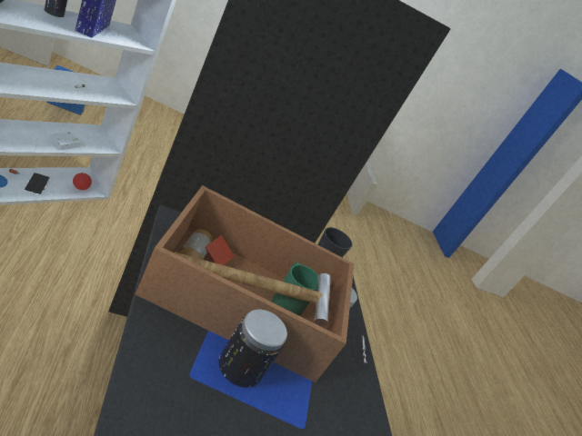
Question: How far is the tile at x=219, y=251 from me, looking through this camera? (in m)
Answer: 1.069 meters

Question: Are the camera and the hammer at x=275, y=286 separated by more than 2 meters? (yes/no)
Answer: no

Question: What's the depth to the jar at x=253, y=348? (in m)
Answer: 0.811 meters

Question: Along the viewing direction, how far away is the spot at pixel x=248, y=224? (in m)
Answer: 1.102 meters

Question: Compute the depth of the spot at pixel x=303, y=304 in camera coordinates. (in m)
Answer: 1.038 meters

